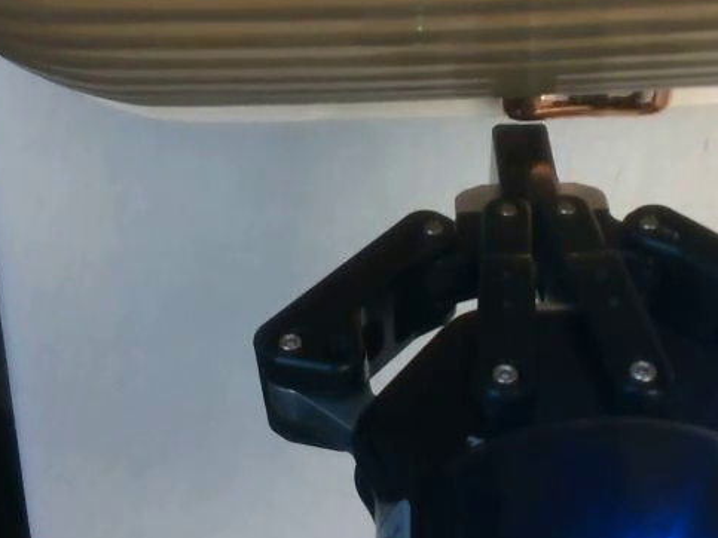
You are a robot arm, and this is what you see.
<question>What depth does the camera see the spot at pixel (141, 436) at (inches)? Number only.</question>
<answer>20.2</answer>
<question>Determine whether the spot at pixel (173, 457) is positioned farther from the camera than the spot at pixel (11, 500). Return a boolean.</question>
<answer>False</answer>
<question>The spot at pixel (424, 185) closer than 7 inches to the lens? Return a boolean.</question>
<answer>False</answer>
<question>Quick one: depth of the spot at pixel (3, 268) (inches)? Number only.</question>
<answer>18.8</answer>
